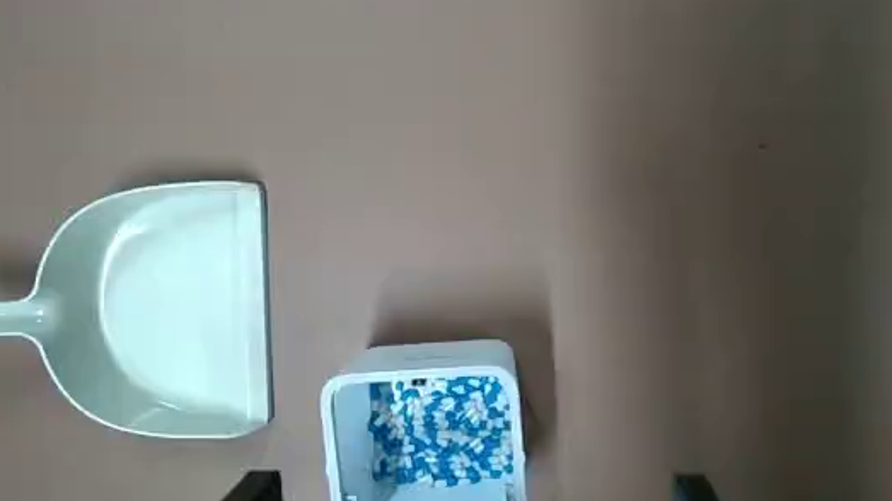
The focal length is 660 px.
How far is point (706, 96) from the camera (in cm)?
58.4
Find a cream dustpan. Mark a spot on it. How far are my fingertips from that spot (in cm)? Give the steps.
Where the fingertips would meet: at (481, 484), depth ~ 15.6 cm
Cream dustpan: at (144, 312), depth ~ 60.8 cm
Ahead = object depth - fingertip depth = 60.8 - 15.6 = 45.2 cm
Right of the fingertips ~ -33.6 cm
Down from the fingertips ~ -1.1 cm
Straight-line distance = sqrt(ahead**2 + right**2 + down**2) = sqrt(45.2**2 + (-33.6)**2 + (-1.1)**2) = 56.3 cm
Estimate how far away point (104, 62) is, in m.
0.583
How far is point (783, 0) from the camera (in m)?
0.575
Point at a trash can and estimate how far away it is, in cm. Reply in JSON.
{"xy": [423, 440], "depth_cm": 61.2}
